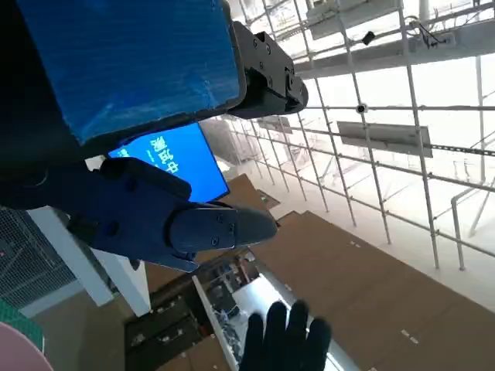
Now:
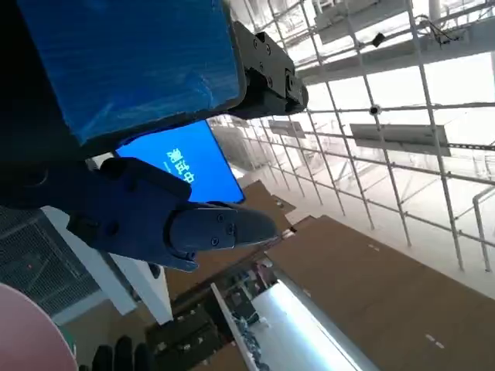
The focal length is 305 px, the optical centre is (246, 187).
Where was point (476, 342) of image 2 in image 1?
[448, 338]
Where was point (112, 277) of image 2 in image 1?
[89, 268]
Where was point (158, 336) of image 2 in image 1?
[136, 328]
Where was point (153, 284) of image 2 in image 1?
[133, 276]
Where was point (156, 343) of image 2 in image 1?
[134, 335]
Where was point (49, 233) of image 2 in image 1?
[22, 220]
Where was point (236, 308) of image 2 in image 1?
[217, 301]
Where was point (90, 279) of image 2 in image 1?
[65, 269]
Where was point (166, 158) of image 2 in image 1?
[149, 147]
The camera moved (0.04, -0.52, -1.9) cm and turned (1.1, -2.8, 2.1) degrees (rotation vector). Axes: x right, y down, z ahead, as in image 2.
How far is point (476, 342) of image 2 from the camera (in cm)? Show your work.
Same point in image 1: (448, 338)
Lens distortion: small
Without the rotation = (448, 338) rotated by (-1.1, 2.8, -2.1) degrees = (478, 343)
Disparity in x = 478 - 476 = 2 px, too small to triangulate
Depth by eye ≈ 166.8 cm
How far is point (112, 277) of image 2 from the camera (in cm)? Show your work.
Same point in image 1: (89, 268)
Lens distortion: small
Without the rotation = (89, 268) rotated by (-1.1, 2.8, -2.1) degrees = (110, 278)
Disparity in x = 110 - 112 = -2 px, too small to triangulate
Depth by eye ≈ 100.9 cm
